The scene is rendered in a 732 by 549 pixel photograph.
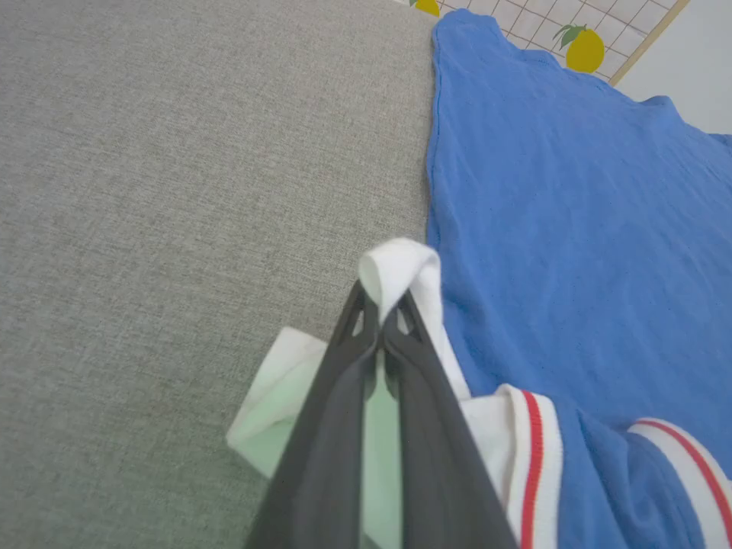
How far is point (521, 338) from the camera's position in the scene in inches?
6.53

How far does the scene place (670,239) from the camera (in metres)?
0.230

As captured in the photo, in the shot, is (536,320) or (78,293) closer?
(78,293)

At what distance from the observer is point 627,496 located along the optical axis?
0.372ft

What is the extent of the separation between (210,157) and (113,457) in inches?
4.84

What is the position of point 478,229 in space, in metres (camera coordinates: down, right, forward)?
(-0.023, 0.057, 0.187)

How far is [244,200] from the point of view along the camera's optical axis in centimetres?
16.1

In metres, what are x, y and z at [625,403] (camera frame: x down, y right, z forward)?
(0.058, 0.117, 0.165)

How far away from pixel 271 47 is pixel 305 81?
0.034 m

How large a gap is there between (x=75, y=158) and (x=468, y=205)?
18.1cm

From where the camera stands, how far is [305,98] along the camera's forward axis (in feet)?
0.658

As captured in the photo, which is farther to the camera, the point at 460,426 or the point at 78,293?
the point at 78,293

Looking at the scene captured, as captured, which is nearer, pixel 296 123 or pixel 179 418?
pixel 179 418

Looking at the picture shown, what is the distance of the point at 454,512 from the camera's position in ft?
0.174

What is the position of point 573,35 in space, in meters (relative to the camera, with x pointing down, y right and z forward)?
(-0.476, 0.412, 0.702)

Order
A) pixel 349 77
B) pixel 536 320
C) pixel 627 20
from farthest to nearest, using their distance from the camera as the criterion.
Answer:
pixel 627 20 → pixel 349 77 → pixel 536 320

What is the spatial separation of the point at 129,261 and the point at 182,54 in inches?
5.04

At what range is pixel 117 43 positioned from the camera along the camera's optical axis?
0.616 feet

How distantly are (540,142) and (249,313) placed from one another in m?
0.214

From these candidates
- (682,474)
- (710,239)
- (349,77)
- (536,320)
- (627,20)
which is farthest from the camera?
(627,20)

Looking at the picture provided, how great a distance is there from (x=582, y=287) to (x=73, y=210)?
235 millimetres

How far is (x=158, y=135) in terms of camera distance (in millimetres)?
166

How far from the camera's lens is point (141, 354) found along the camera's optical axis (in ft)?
0.414
